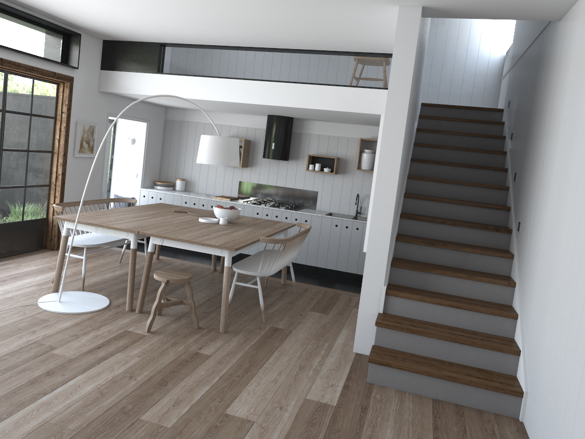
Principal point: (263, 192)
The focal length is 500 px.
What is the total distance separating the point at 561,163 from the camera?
3.29 meters

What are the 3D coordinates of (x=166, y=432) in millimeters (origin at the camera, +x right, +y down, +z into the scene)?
(-526, 1313, 2763)

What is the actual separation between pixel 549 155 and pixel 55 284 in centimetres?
439

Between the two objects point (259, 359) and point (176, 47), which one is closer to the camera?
point (259, 359)

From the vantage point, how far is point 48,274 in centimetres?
549

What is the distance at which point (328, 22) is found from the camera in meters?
4.72

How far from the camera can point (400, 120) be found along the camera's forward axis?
4.04 metres

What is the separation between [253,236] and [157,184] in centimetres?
397

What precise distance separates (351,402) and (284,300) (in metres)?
2.17

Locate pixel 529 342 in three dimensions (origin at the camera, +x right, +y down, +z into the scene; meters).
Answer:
(1.84, 1.03, 3.48)

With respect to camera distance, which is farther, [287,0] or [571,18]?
[287,0]

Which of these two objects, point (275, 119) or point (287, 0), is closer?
point (287, 0)

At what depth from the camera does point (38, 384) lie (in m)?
3.12

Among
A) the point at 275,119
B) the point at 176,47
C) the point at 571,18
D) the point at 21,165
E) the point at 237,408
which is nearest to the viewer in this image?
the point at 237,408

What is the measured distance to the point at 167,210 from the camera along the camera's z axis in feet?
19.9

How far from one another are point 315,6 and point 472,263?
2621mm

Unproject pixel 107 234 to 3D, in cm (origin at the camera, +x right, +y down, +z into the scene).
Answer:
(-145, 39, 470)

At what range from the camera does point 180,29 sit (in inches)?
226

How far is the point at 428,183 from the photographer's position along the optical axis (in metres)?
5.32

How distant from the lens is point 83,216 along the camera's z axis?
4.97m

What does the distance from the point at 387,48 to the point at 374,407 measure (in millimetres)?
3760

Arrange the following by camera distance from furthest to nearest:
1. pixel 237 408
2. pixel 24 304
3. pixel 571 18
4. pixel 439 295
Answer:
1. pixel 24 304
2. pixel 439 295
3. pixel 571 18
4. pixel 237 408

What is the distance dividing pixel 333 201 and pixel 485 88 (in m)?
2.72
